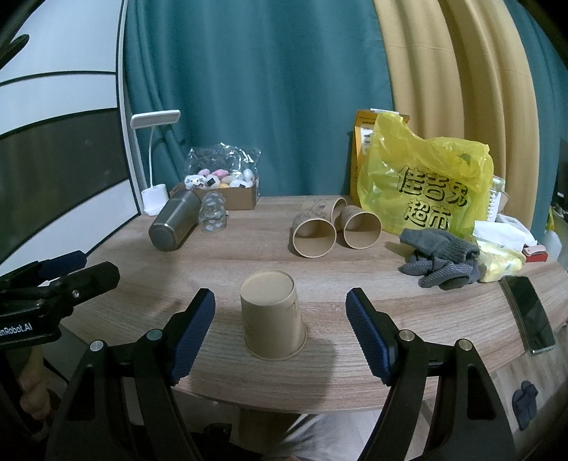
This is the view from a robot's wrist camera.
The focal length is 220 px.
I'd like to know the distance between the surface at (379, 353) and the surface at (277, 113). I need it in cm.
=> 65.8 cm.
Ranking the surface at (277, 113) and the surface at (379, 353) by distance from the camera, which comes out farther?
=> The surface at (277, 113).
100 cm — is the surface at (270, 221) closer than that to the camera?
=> Yes.
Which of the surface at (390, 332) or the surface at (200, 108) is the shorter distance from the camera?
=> The surface at (390, 332).
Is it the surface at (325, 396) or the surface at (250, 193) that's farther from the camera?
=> The surface at (250, 193).
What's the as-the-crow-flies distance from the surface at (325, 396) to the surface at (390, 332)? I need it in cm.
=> 15.1 cm.
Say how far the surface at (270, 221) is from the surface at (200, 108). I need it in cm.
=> 42.1 cm.
